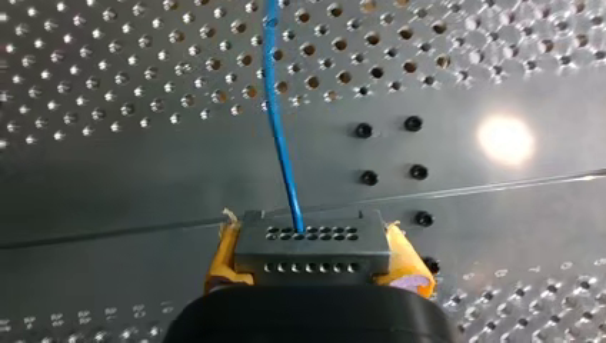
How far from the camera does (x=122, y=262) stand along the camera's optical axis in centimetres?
29.1

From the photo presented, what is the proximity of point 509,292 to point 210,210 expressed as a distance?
0.198 metres

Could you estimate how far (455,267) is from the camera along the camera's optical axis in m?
0.274

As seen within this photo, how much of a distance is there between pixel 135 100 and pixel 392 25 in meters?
0.168

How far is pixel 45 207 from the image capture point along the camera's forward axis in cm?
29.1

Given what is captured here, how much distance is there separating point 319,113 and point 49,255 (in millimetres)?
207

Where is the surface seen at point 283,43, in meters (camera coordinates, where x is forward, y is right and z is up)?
(0.267, -0.013, 0.087)

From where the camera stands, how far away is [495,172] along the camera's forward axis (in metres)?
0.266

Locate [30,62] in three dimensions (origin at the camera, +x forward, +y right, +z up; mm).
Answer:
(279, -177, 79)

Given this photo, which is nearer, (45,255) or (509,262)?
(509,262)

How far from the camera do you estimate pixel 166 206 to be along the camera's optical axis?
28.4cm

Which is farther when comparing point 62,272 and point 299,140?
point 62,272

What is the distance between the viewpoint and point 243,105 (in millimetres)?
273

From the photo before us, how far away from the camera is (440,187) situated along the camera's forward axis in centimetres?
27.0

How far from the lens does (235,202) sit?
0.281m

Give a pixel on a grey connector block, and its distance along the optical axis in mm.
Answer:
[310,237], 116 mm

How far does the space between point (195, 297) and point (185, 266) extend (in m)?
0.022

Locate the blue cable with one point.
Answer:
[275,107]
